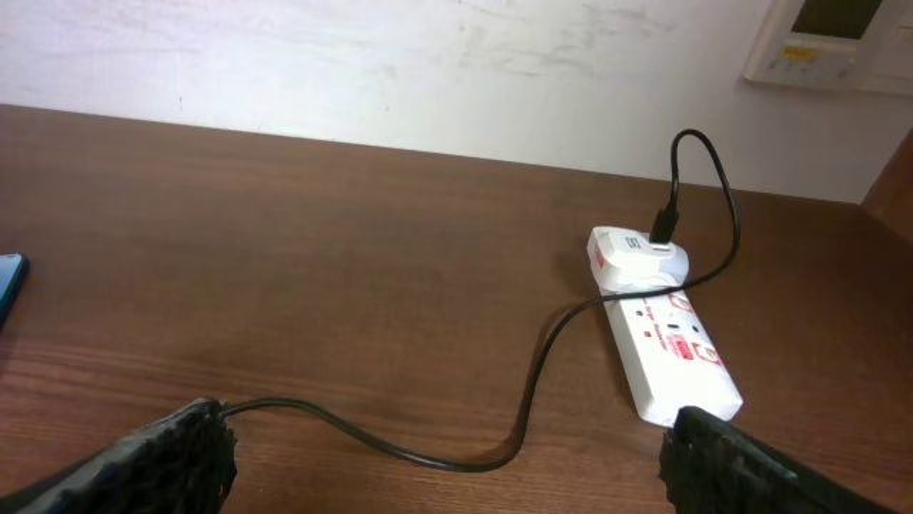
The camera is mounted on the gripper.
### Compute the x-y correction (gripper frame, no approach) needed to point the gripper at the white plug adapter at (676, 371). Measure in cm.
Right: 14.6cm, then down: 12.3cm.

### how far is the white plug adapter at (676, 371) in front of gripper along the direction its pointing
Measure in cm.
Roughly 17.2cm.

